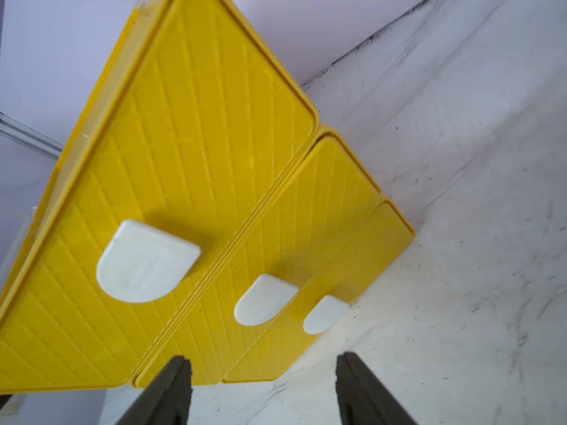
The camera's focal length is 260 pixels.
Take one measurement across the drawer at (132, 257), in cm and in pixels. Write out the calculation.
Physical span: about 18.5 cm
Opposite edges: (67, 390), (248, 25)
Apparent span = sqrt((248 - 67)^2 + (390 - 25)^2) = 407 px
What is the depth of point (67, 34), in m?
0.378
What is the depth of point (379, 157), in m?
0.268
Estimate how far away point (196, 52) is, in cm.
8.4
